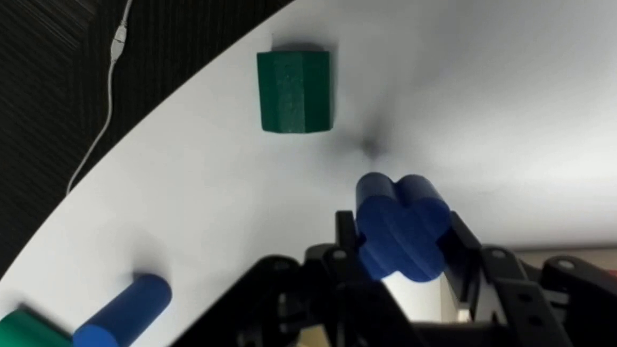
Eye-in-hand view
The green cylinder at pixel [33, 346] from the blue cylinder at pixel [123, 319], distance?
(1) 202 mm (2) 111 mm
2
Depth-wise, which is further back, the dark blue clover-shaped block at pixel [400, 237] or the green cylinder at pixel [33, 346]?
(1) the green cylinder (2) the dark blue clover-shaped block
1
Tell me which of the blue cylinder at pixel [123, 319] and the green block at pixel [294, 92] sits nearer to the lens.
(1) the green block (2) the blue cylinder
1
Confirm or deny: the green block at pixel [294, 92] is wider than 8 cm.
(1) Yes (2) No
2
